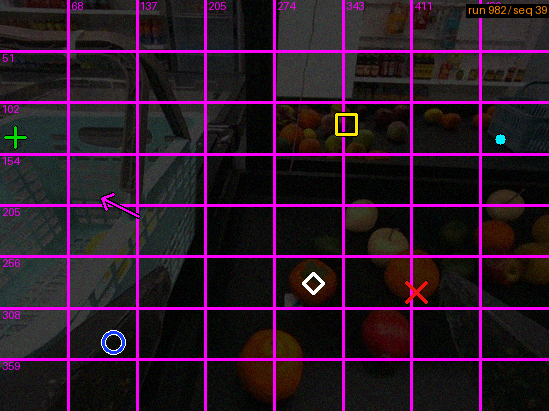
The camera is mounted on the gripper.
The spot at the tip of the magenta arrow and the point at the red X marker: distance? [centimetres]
55.8
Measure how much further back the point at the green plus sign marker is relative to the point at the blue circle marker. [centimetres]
38.7
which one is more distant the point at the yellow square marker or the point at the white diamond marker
point at the yellow square marker
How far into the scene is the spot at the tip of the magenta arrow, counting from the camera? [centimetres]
52.3
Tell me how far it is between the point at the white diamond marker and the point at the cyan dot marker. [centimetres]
127.8
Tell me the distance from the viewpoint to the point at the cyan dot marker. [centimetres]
143.0
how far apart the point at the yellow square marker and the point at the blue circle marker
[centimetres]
145.2
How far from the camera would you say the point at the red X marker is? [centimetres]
62.0
